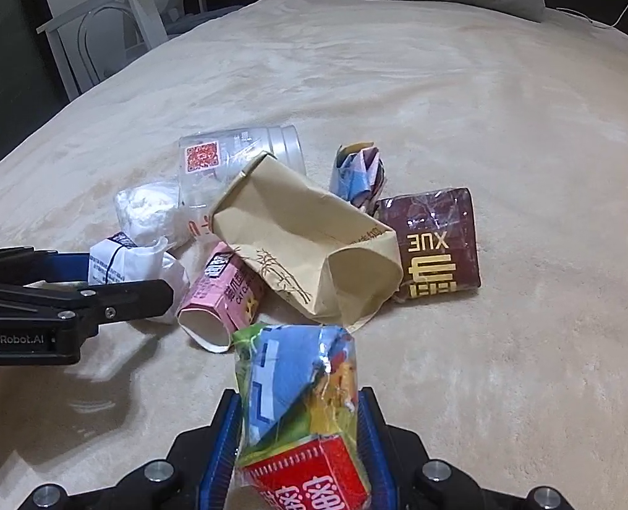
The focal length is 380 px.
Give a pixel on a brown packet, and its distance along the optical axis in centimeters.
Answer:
(434,251), 18.9 centimeters

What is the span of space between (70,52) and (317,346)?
1.58m

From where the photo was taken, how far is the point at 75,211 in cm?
29.5

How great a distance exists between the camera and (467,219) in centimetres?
18.7

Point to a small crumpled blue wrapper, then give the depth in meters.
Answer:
[359,169], 0.201 meters

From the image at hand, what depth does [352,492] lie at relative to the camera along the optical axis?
8.4 cm

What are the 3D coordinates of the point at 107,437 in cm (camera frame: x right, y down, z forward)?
(-10.2, 8.7, 15.1)

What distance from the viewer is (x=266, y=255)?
183 millimetres

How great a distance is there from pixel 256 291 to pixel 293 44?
549 millimetres

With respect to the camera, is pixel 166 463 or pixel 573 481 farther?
pixel 573 481

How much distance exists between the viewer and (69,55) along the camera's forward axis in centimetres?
108.8

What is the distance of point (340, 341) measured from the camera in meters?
0.10

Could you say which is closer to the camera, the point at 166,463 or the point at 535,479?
the point at 166,463

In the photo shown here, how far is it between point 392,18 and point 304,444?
34.74 inches

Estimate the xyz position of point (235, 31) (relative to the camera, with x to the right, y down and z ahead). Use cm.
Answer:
(-17.1, -52.8, 76.5)

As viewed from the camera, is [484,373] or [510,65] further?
[510,65]

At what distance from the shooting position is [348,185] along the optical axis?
20.3 cm

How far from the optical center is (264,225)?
0.18 m

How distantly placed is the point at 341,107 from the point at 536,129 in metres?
0.19
